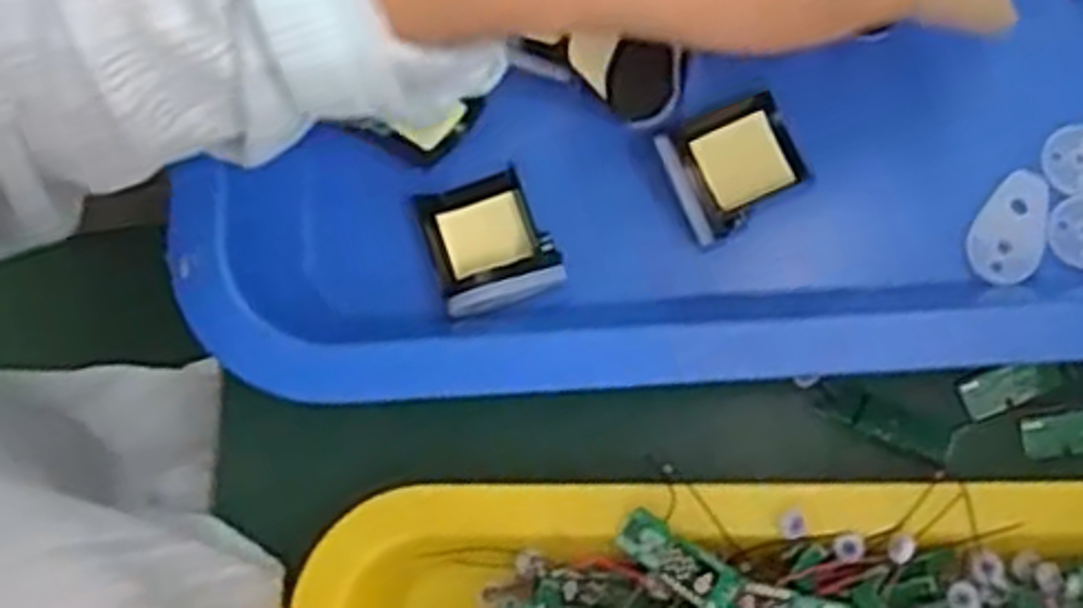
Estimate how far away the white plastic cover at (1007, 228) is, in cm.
38.1
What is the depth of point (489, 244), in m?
0.365
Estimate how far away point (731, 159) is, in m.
0.374
